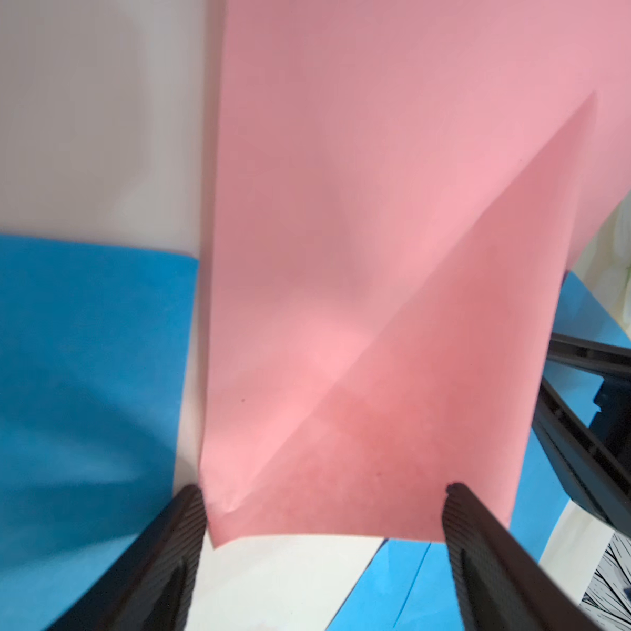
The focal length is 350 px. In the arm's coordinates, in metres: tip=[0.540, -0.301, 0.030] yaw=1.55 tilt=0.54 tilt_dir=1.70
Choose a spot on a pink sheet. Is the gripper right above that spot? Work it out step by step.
Pink sheet: at (439, 139)
Spot straight below the gripper: (311, 477)
Gap right in the image ≈ 0.034 m
Gap up in the image ≈ 0.086 m
Image right, in the arm's axes = (cos(yaw), sin(yaw)) = (cos(1.55), sin(1.55)) = (0.021, 1.000)
Image up, in the arm's axes = (-sin(yaw), cos(yaw)) = (-1.000, 0.021)
Move = gap right · image right + gap up · image up = 0.034 · (0.021, 1.000) + 0.086 · (-1.000, 0.021) = (-0.085, 0.036) m
Goal = tip + move = (0.540, -0.301) + (-0.085, 0.036) = (0.455, -0.265) m
Length of the move = √((-0.085)² + 0.036²) = 0.092 m
Lined up (within 0.02 m)? 0.092 ≥ 0.02, so no
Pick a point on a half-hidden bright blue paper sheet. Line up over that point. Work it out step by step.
Half-hidden bright blue paper sheet: at (11, 347)
Spot straight below the gripper: (311, 477)
Gap right in the image ≈ -0.054 m
Gap up in the image ≈ 0.054 m
Image right, in the arm's axes = (cos(yaw), sin(yaw)) = (cos(1.55), sin(1.55)) = (0.021, 1.000)
Image up, in the arm's axes = (-sin(yaw), cos(yaw)) = (-1.000, 0.021)
Move = gap right · image right + gap up · image up = -0.054 · (0.021, 1.000) + 0.054 · (-1.000, 0.021) = (-0.055, -0.053) m
Goal = tip + move = (0.540, -0.301) + (-0.055, -0.053) = (0.485, -0.354) m
Length of the move = √((-0.055)² + (-0.053)²) = 0.076 m
Lined up already (within 0.02 m)? 0.076 ≥ 0.02, so no
